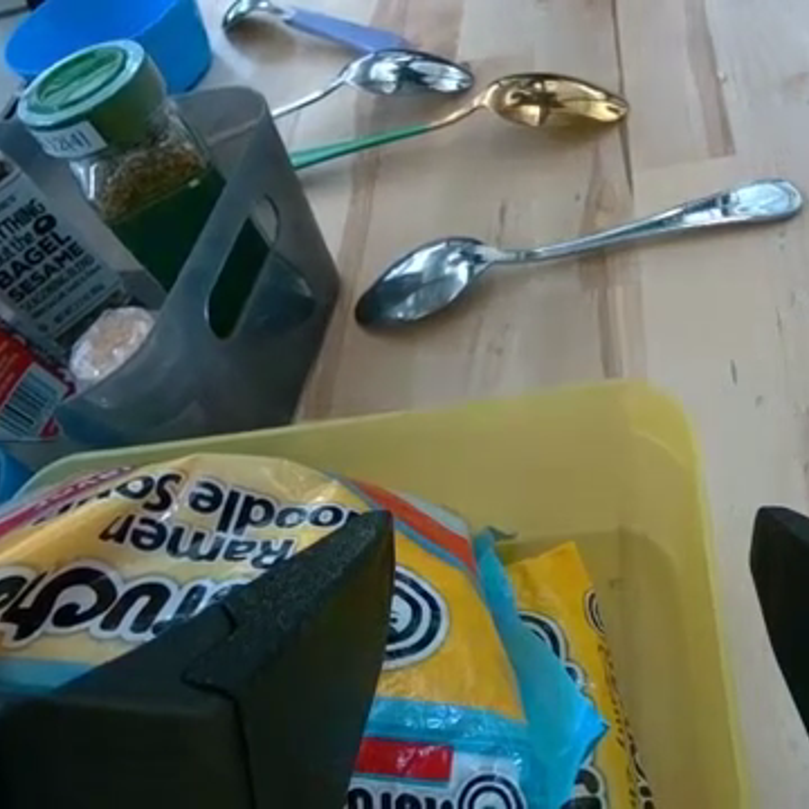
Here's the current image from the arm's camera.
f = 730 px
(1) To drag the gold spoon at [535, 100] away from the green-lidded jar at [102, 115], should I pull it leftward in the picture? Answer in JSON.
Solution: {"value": "no"}
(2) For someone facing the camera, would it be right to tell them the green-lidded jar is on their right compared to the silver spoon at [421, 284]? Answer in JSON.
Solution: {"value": "yes"}
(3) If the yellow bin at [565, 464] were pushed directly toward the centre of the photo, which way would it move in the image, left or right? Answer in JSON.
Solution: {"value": "left"}
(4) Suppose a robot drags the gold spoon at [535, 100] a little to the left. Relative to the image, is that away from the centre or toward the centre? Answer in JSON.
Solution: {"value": "toward the centre"}
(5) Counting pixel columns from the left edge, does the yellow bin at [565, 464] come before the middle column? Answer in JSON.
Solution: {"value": "no"}
